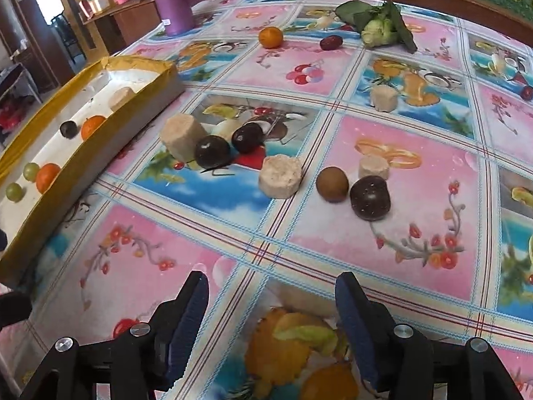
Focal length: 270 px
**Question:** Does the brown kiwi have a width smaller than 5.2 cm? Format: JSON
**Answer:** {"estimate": true}

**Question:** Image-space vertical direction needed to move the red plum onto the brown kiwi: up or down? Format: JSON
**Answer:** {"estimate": "down"}

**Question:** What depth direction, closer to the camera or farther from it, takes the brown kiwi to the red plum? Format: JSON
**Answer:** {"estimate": "farther"}

